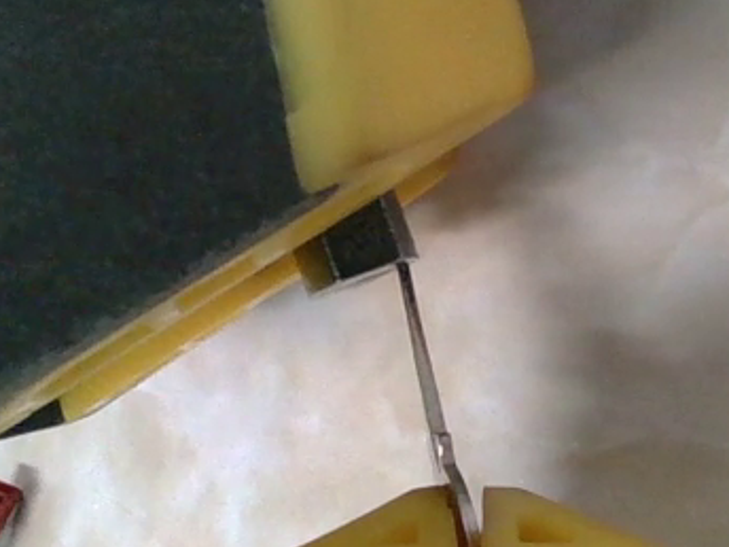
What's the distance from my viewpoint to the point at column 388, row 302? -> 133 mm
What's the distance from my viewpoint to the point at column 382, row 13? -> 64 mm
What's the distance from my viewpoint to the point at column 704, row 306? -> 95 mm
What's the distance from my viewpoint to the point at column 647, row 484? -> 96 mm
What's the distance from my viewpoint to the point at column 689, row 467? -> 93 mm
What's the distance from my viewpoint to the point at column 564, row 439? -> 105 mm
